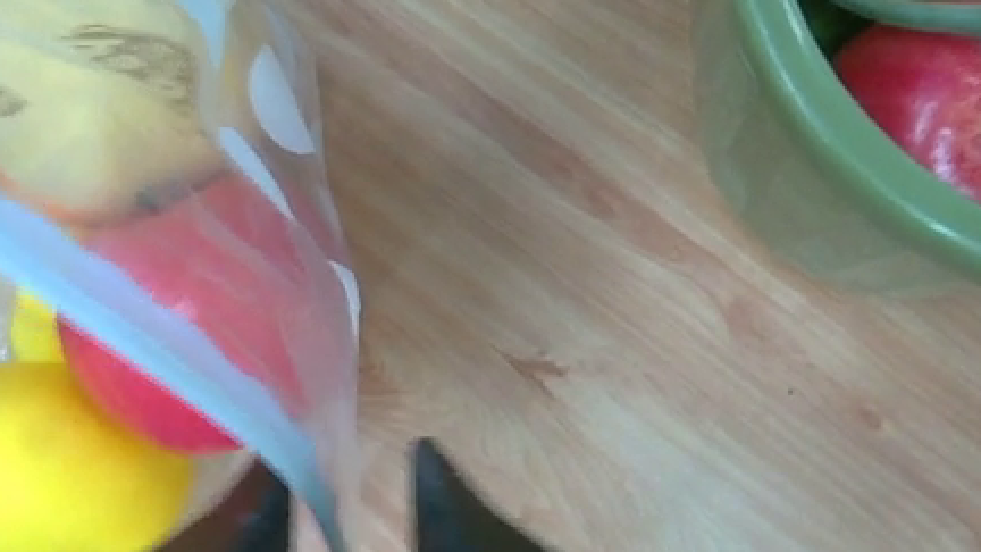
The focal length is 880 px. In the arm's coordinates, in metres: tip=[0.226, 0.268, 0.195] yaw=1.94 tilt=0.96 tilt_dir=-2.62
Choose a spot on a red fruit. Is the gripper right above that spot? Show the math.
Red fruit: at (957, 101)
Spot straight below the gripper: (462, 432)
Gap right in the image: about 0.130 m
Gap up in the image: about 0.082 m
Image right, in the arm's axes = (cos(yaw), sin(yaw)) = (cos(1.94), sin(1.94)) = (-0.361, 0.933)
Image up, in the arm's axes = (-sin(yaw), cos(yaw)) = (-0.933, -0.361)
Move = gap right * image right + gap up * image up = 0.130 * (-0.361, 0.933) + 0.082 * (-0.933, -0.361) = (-0.123, 0.092) m
Goal = tip + move = (0.226, 0.268) + (-0.123, 0.092) = (0.103, 0.360) m
Length of the move = sqrt((-0.123)^2 + 0.092^2) = 0.154 m
Lined up (within 0.02 m)? 0.154 >= 0.02, so no
